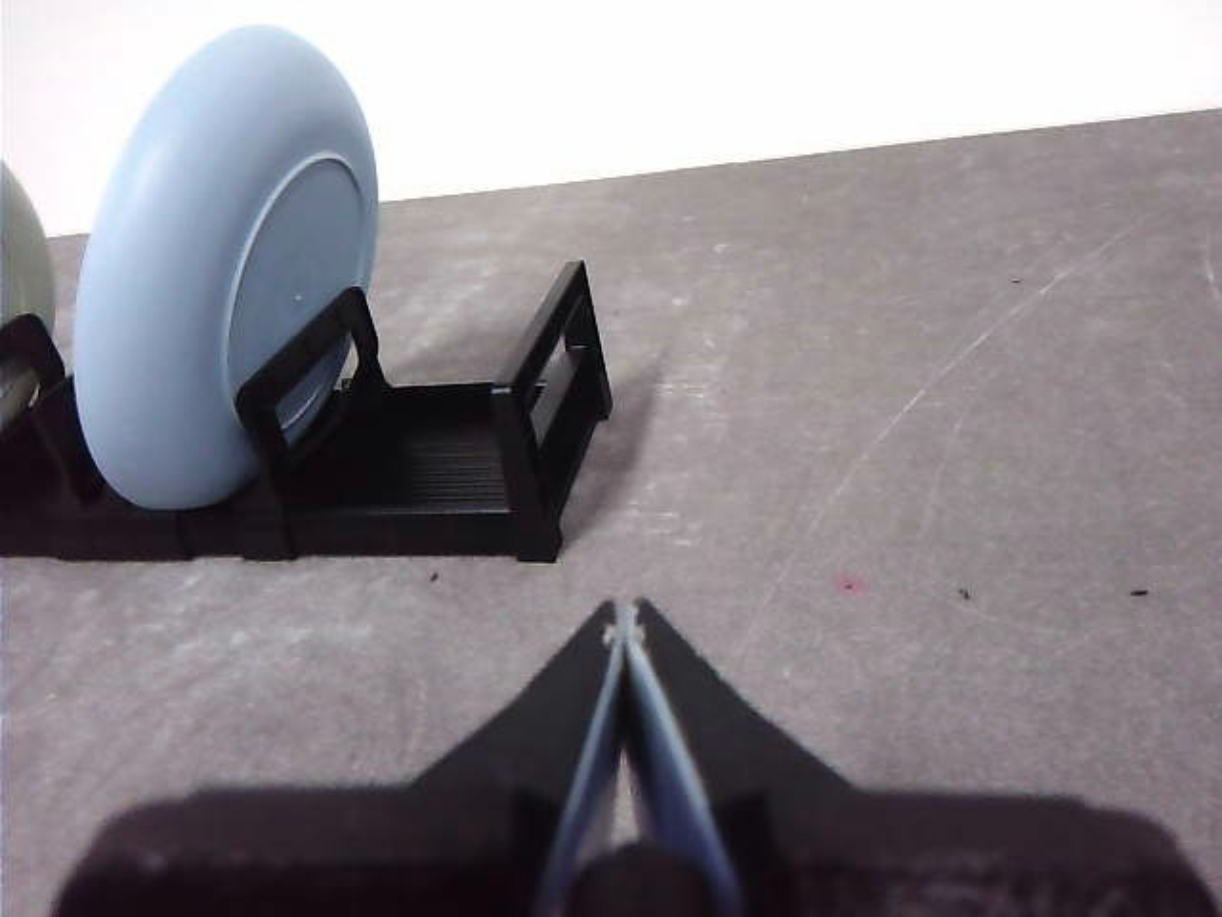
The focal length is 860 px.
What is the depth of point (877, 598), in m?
0.293
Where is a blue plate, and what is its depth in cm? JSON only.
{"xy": [235, 224], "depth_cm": 29.1}
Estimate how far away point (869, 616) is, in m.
0.288
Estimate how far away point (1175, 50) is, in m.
0.647
